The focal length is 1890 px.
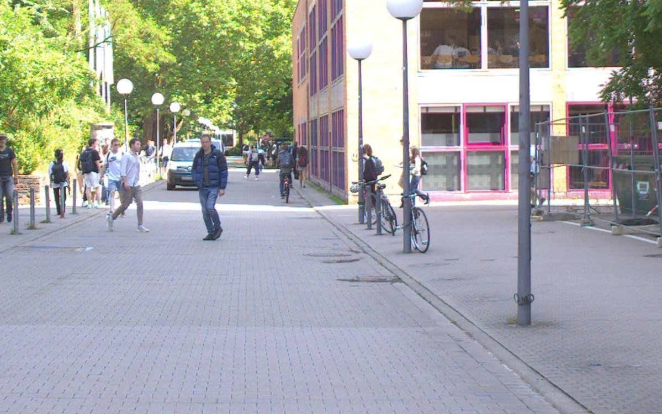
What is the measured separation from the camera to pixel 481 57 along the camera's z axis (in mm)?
54859

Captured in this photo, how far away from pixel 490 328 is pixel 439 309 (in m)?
2.17

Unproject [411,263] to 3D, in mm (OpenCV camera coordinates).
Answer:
(1074, 744, 25440)

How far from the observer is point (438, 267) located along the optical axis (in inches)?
951

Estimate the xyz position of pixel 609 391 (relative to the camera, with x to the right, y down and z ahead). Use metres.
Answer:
(1.73, 1.14, 11.84)

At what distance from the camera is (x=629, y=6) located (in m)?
29.9

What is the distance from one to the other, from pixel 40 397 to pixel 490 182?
139ft

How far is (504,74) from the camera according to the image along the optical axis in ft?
174

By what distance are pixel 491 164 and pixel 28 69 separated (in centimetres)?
1316

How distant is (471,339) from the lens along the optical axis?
15.4m

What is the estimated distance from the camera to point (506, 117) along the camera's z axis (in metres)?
63.1

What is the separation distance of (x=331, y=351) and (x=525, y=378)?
1.92 m

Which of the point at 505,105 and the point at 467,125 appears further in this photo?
the point at 467,125

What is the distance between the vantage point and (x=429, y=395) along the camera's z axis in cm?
1196

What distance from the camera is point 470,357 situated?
14.1m

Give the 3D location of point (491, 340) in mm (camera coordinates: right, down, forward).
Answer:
(1303, 1074, 15418)

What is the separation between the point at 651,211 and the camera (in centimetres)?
3363

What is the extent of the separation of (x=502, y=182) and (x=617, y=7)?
898 inches

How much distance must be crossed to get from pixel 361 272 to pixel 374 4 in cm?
2969
